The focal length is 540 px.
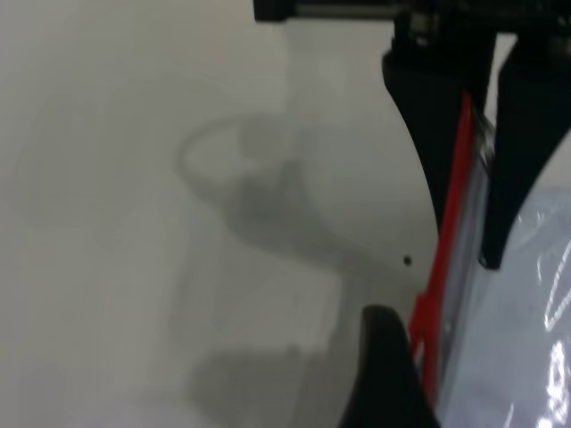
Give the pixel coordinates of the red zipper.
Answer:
[455, 197]

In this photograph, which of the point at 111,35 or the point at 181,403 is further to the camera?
the point at 111,35

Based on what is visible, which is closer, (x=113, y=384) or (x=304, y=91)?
(x=113, y=384)

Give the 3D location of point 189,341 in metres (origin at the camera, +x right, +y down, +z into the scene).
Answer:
(-0.050, 0.059, 0.266)

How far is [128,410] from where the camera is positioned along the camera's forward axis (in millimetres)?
256

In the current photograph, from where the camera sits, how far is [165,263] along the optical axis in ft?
0.914

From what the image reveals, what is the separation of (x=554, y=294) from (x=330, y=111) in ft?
0.495

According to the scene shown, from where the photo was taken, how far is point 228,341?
0.267 metres

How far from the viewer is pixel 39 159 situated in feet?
0.969

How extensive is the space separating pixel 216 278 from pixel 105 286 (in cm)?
5.5

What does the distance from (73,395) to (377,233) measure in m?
0.168

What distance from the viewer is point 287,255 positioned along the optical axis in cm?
28.3

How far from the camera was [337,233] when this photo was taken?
28.8 centimetres

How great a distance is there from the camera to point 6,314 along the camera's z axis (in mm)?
269

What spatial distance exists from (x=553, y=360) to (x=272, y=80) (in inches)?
8.17

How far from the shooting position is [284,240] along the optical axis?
28.5 cm

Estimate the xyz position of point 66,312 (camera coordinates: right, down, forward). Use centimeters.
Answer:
(-11.0, 4.5, 27.0)
